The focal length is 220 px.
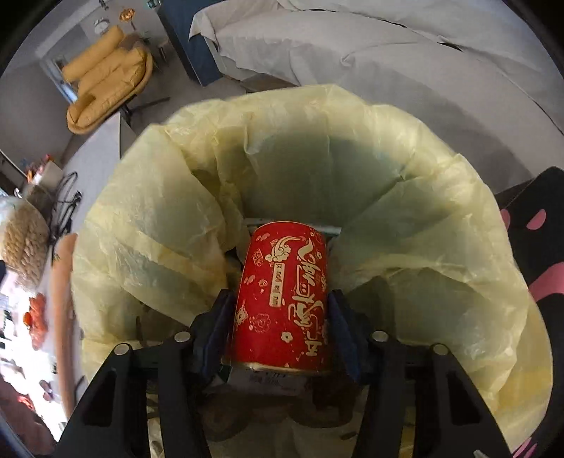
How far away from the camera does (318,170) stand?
0.132 m

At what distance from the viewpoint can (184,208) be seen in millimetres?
114

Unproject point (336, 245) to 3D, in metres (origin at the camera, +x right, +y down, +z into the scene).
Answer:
(0.039, 0.004, 0.151)

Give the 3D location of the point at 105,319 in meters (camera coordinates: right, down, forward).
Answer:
(-0.090, 0.042, 0.079)

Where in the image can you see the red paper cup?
[282,299]

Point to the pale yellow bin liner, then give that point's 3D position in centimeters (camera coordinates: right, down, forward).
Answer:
(441, 247), at (7.5, 0.4, 8.1)

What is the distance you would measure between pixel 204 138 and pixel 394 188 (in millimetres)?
110

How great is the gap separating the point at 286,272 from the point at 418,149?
0.307 ft

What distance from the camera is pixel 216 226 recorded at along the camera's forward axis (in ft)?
0.434

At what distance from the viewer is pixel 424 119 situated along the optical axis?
0.331 meters

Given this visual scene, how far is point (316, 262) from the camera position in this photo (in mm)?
116

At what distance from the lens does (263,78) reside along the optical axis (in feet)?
2.321

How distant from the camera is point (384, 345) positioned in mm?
69

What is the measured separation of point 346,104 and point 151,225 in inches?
4.98

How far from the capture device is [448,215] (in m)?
0.080

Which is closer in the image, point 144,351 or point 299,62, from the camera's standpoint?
point 144,351

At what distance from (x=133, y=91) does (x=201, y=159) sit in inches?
60.29

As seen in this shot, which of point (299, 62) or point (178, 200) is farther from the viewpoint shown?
point (299, 62)

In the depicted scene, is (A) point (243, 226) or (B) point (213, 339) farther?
(A) point (243, 226)

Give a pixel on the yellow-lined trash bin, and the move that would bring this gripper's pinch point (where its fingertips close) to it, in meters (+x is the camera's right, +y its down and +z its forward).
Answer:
(441, 197), offset (0.077, -0.057, -0.046)
